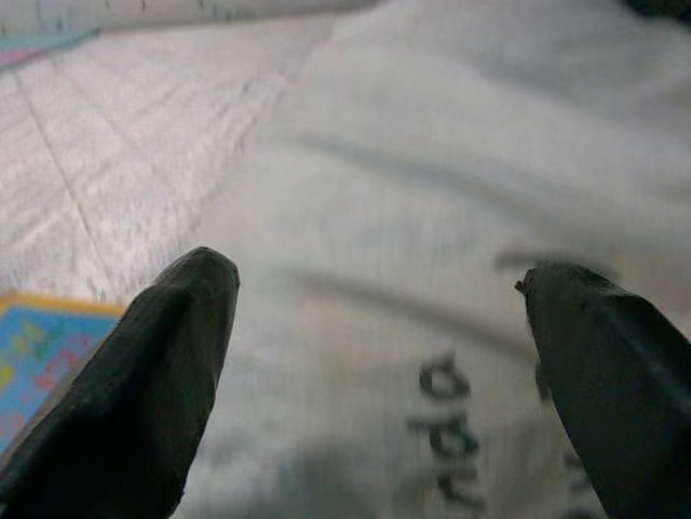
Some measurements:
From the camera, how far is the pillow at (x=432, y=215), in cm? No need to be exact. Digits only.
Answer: 15
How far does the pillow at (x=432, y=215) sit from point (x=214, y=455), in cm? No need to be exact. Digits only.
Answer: 12
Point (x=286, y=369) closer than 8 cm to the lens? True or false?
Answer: False.
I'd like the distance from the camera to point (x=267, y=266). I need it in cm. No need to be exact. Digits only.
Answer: 17
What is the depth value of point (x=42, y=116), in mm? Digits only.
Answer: 767
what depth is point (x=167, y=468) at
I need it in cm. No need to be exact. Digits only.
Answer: 7
